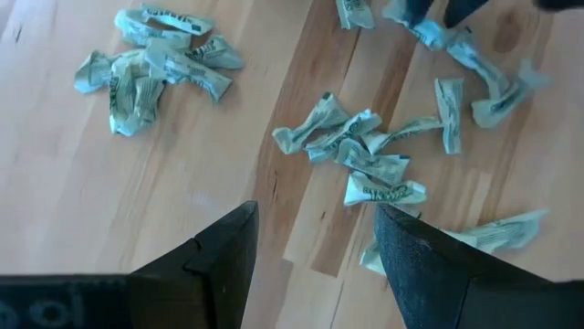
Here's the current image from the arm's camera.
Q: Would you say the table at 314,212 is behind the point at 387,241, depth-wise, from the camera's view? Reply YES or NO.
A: YES.
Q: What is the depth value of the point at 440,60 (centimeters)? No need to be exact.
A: 23 centimeters.
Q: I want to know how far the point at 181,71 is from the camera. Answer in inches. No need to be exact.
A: 8 inches.
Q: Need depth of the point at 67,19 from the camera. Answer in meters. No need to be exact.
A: 0.23 meters.
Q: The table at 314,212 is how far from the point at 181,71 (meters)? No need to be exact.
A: 0.14 meters.
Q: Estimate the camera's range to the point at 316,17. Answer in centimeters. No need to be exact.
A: 23 centimeters.
